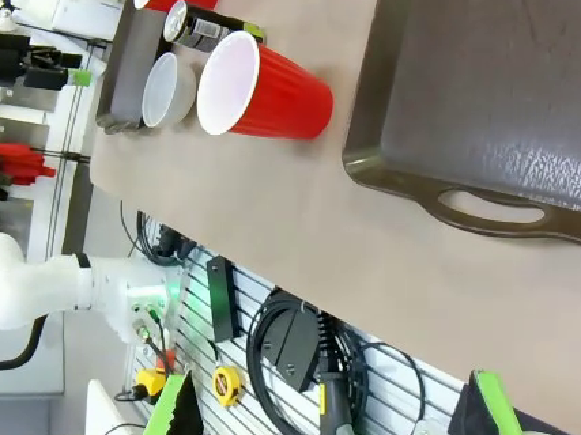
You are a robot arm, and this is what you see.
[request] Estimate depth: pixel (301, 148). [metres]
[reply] 0.515
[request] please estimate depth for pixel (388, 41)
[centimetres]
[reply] 41.7
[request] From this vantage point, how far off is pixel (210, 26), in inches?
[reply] 21.2
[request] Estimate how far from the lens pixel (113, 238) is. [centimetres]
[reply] 348.4
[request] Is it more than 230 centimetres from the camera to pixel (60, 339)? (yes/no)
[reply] yes
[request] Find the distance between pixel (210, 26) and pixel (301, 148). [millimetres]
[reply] 183
